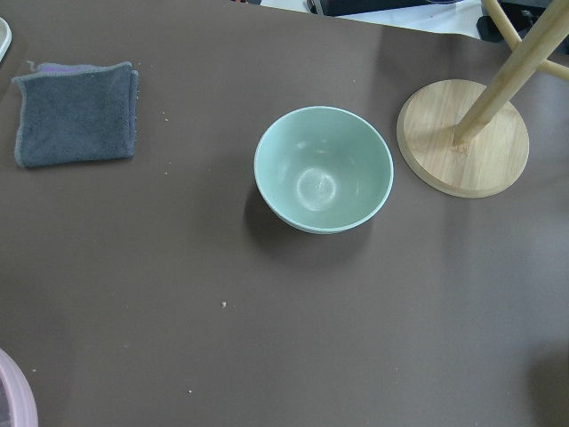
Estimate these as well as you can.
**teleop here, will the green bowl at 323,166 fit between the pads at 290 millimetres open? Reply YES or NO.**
YES.

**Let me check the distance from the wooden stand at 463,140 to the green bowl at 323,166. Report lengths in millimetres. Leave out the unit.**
161

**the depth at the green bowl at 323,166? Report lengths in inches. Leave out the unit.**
17.3

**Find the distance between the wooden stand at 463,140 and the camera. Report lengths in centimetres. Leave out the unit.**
45.6

